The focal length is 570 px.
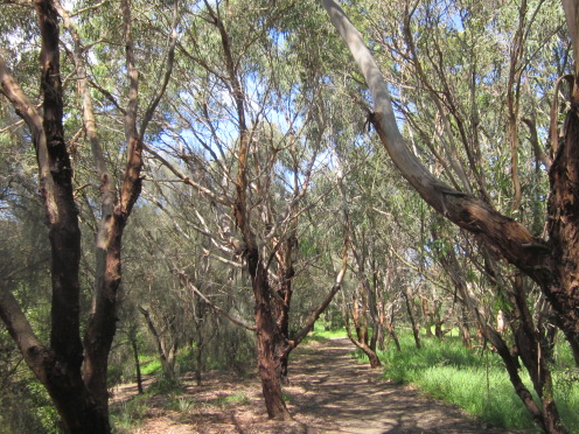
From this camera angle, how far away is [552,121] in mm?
3617

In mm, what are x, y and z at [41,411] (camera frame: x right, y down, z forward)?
(-3271, 2562, 7739)

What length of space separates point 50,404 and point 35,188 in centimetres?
307

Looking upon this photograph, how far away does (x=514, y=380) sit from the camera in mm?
6604

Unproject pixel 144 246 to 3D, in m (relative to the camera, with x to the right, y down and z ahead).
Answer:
(-3.32, 0.68, 13.24)

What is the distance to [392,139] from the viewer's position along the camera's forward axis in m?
3.76

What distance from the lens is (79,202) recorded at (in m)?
10.9

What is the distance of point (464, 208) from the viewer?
3.44 m

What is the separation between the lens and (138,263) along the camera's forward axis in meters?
12.5

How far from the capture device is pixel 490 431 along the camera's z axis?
7.75m

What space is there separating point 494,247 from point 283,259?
929 centimetres

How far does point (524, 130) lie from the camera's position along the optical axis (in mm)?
8798

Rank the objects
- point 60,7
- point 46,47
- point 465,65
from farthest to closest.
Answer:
point 465,65, point 60,7, point 46,47

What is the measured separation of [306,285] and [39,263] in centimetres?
1406

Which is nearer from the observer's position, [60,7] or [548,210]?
[548,210]

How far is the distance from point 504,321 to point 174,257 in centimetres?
872

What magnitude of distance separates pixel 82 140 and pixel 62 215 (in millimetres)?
6772

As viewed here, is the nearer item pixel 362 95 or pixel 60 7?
pixel 60 7

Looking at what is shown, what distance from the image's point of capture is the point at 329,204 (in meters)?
16.0

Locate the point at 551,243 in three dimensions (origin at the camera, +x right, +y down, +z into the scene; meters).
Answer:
(1.52, 0.15, 3.29)

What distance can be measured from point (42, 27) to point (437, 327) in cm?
2168

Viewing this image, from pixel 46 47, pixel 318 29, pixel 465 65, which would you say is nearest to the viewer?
pixel 46 47

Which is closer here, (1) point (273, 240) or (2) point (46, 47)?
(2) point (46, 47)
